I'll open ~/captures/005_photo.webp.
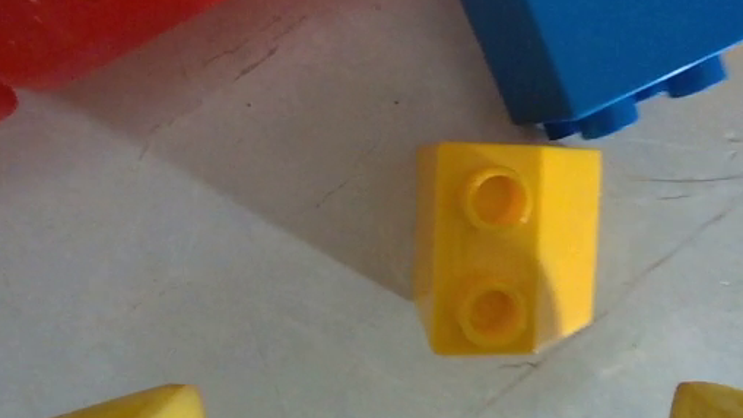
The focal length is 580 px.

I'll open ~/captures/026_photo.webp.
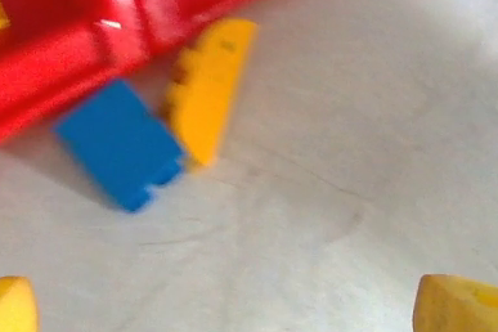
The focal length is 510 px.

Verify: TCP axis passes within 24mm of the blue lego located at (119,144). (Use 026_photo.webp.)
no
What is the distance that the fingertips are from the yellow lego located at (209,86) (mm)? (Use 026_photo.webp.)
It's 114mm.
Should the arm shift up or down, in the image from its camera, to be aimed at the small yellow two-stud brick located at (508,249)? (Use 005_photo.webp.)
Up, toward the small yellow two-stud brick located at (508,249).
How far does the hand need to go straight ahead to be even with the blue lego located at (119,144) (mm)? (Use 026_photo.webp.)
Roughly 92mm.
